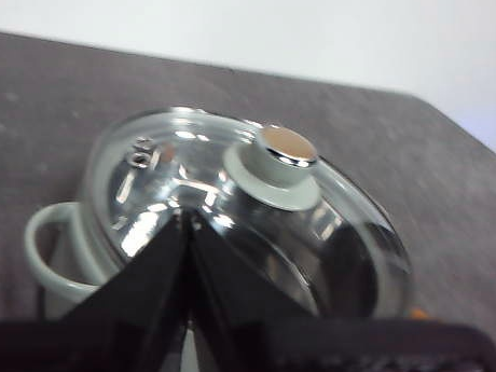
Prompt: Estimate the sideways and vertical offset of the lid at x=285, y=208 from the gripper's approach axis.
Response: It's 0.062 m to the right and 0.085 m down.

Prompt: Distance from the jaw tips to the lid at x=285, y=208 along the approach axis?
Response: About 0.158 m.

